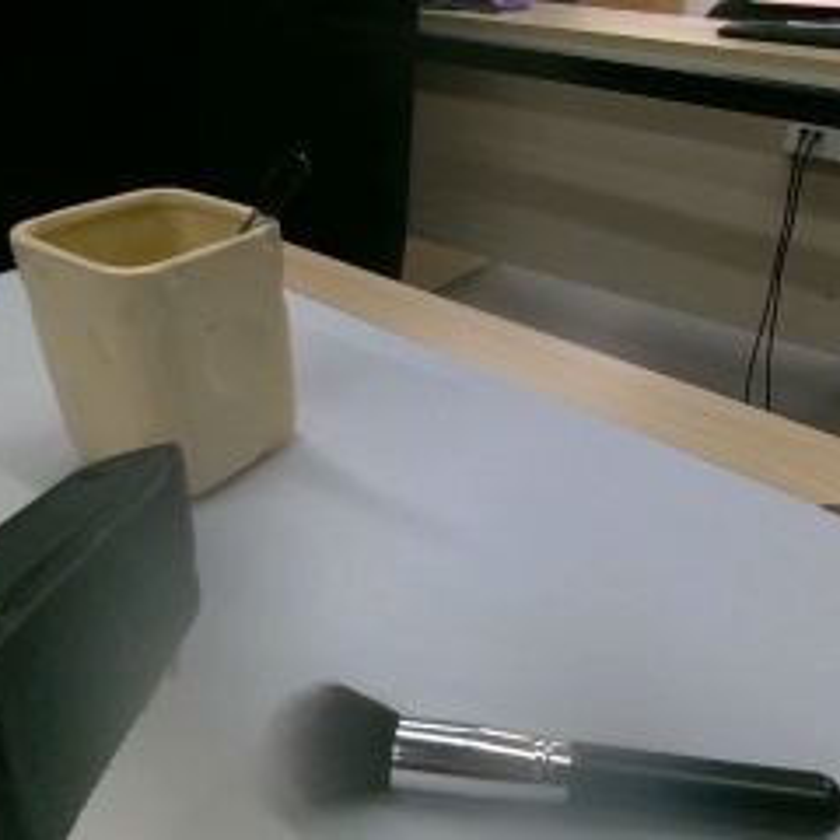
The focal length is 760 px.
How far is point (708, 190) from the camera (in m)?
1.380
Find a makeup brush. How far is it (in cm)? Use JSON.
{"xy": [558, 768], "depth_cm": 21.4}
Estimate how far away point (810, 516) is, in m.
0.337
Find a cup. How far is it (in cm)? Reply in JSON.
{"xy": [162, 323], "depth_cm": 27.6}
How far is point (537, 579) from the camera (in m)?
0.297
